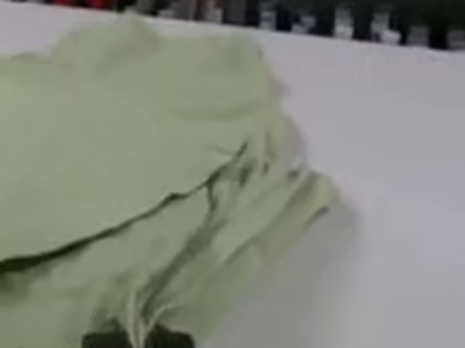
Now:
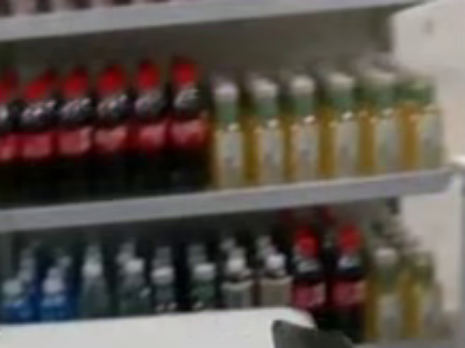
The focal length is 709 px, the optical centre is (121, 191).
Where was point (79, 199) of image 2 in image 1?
out of view
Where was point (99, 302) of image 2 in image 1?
hidden
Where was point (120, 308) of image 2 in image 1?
hidden
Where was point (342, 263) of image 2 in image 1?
out of view
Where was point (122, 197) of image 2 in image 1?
out of view
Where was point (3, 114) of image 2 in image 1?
out of view
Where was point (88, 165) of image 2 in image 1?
out of view
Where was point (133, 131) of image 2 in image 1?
out of view
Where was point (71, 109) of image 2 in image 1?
out of view
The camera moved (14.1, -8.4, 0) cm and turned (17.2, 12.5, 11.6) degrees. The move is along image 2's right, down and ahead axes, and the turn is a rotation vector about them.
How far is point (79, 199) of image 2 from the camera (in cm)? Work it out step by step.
Match in image 1: out of view, so can't triangulate
Depth by eye: about 135.0 cm
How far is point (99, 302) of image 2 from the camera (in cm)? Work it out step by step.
Match in image 1: hidden, so can't triangulate
Depth by eye: about 136.8 cm
